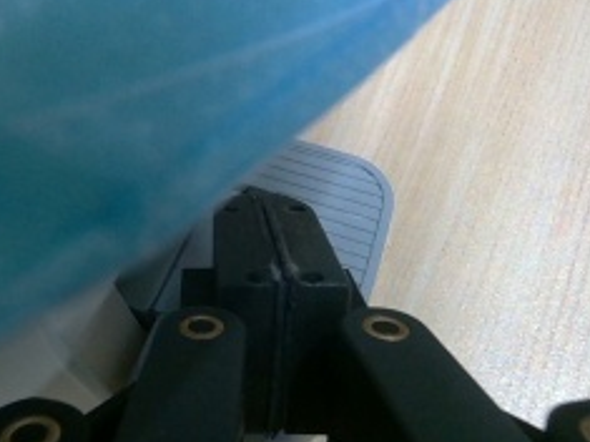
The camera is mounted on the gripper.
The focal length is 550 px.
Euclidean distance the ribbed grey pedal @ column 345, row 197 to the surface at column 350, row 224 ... 0.8 centimetres
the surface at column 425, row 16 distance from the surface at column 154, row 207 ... 10.6 centimetres
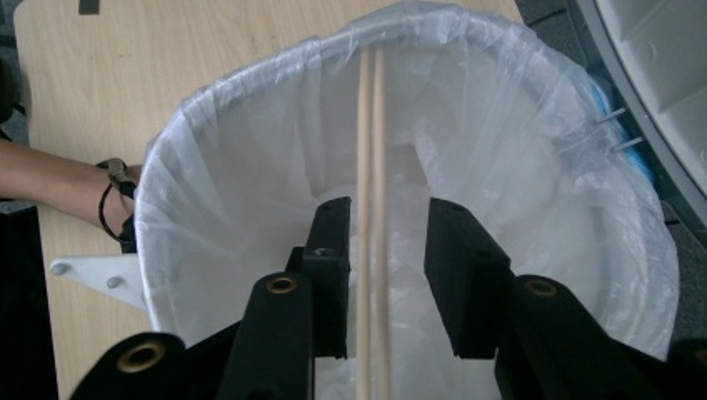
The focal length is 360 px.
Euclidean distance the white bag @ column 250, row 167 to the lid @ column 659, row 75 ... 19.5 centimetres
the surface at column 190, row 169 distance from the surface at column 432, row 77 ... 12.8 centimetres
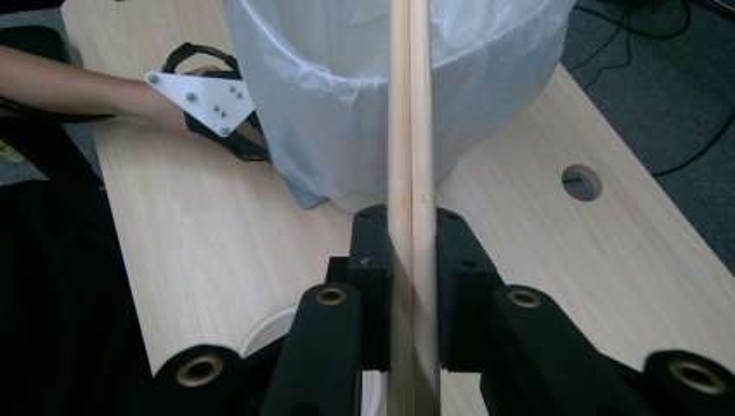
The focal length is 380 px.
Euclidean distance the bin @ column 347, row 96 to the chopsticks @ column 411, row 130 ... 10.8 centimetres
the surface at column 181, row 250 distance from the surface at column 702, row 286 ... 57.1 centimetres
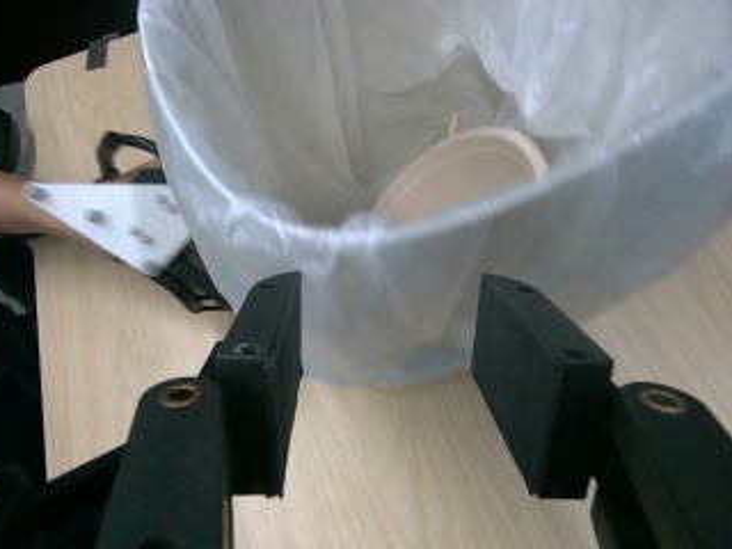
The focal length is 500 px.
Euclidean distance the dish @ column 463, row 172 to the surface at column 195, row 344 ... 23.6 centimetres
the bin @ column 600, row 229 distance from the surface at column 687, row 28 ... 9.8 centimetres
